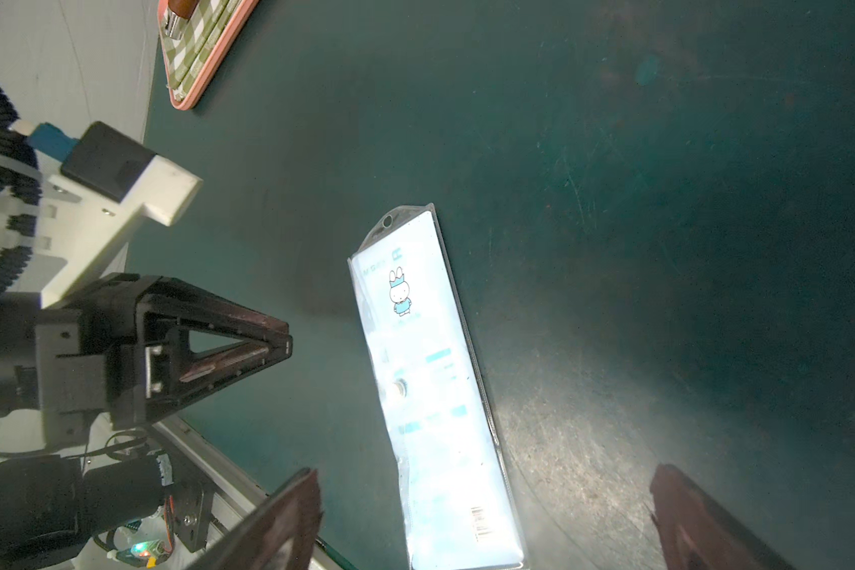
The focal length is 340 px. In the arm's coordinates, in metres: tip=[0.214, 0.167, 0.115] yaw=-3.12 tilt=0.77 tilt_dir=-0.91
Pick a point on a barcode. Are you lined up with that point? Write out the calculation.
Barcode: at (479, 519)
Going straight down, the gripper lands at: (577, 418)
Error right in the image ~ -0.062 m
Error up in the image ~ -0.064 m
Image right, in the arm's axes = (cos(yaw), sin(yaw)) = (cos(-3.12), sin(-3.12)) = (-1.000, -0.022)
Image up, in the arm's axes = (-sin(yaw), cos(yaw)) = (0.022, -1.000)
Move = error right * image right + error up * image up = -0.062 * (-1.000, -0.022) + (-0.064) * (0.022, -1.000) = (0.061, 0.065) m
Goal = tip + move = (0.214, 0.167) + (0.061, 0.065) = (0.275, 0.232) m
Distance to move = sqrt(0.061**2 + 0.065**2) = 0.089 m
Lined up (within 0.02 m)? 0.089 >= 0.02, so no
